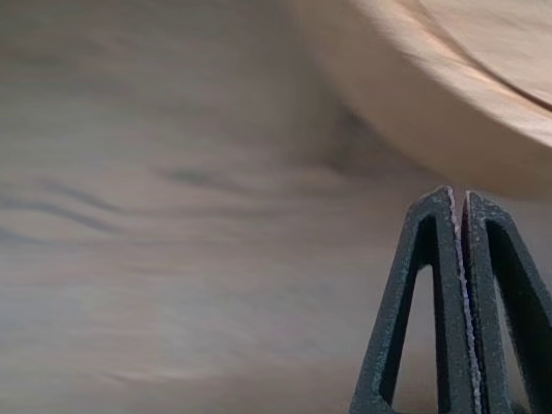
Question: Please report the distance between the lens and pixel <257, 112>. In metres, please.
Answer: The depth is 0.852 m.

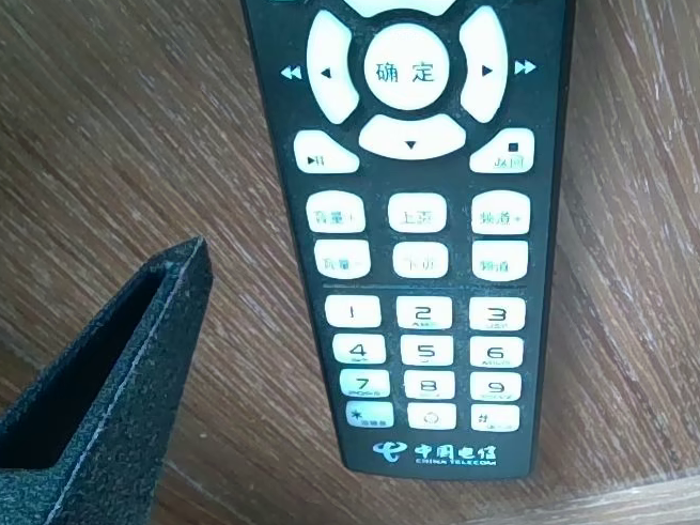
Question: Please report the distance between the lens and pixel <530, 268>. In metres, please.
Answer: The depth is 0.132 m.

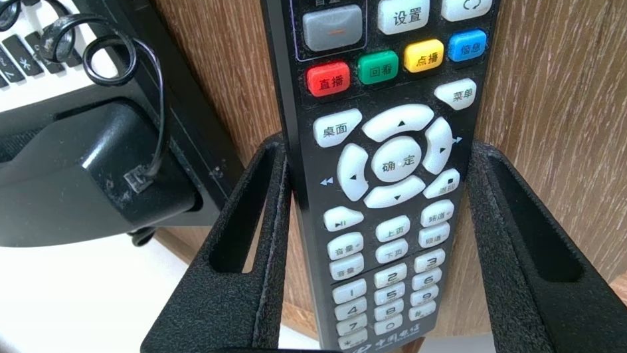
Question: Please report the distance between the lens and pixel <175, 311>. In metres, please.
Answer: The depth is 0.082 m.

